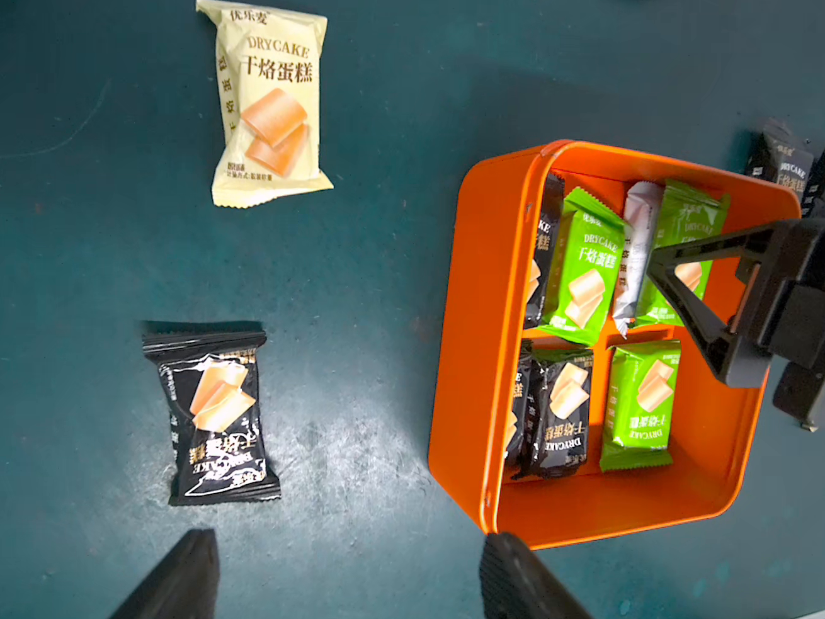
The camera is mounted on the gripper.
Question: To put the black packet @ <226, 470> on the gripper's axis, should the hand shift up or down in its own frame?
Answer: down

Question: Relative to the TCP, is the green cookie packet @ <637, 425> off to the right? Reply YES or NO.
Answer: YES

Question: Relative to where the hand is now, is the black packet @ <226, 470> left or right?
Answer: left

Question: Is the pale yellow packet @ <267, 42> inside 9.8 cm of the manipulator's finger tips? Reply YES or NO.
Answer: NO

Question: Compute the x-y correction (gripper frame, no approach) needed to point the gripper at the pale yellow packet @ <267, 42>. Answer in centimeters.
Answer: 3.4 cm to the left and 10.5 cm up

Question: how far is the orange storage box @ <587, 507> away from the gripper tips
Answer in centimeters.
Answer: 20.9 cm

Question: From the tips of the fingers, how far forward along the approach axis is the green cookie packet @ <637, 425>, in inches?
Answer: 6.1 in

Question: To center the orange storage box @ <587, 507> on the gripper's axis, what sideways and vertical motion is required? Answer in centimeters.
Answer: 13.6 cm to the right and 11.4 cm down

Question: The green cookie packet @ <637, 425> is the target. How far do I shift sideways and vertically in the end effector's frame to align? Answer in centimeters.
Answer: 18.5 cm to the right and 9.4 cm down

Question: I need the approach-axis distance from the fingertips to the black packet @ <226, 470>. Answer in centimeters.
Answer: 8.5 cm

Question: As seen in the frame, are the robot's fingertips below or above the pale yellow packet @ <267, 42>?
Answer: below

